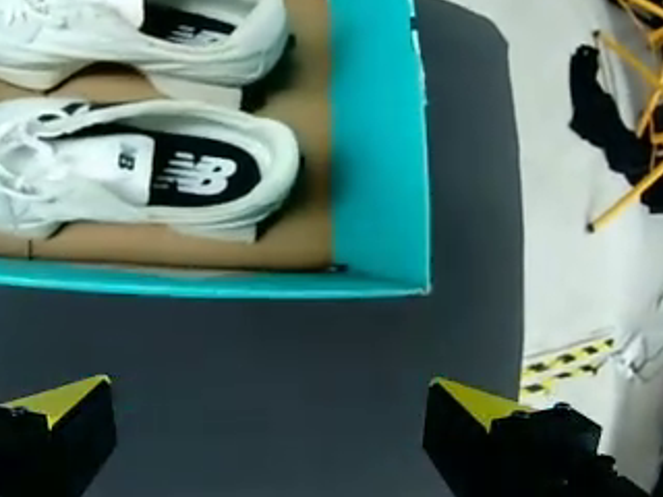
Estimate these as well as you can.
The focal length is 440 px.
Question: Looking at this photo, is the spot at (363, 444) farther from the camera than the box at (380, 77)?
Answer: Yes.

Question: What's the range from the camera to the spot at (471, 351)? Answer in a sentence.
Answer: Its depth is about 44 centimetres.

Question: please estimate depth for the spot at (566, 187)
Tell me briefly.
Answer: Around 153 centimetres.

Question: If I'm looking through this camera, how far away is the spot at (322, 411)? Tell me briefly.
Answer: Maybe 38 centimetres.

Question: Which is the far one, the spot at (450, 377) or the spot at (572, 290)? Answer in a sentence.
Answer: I'd go with the spot at (572, 290).

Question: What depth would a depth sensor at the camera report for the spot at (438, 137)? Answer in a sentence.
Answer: It's about 42 centimetres away.

